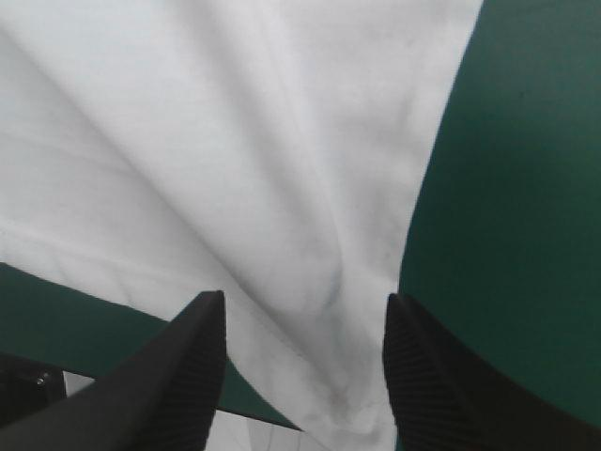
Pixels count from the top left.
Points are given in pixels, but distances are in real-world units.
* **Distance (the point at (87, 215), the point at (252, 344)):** 7.5 cm
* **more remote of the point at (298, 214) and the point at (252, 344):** the point at (252, 344)
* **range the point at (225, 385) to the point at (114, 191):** 8.9 cm
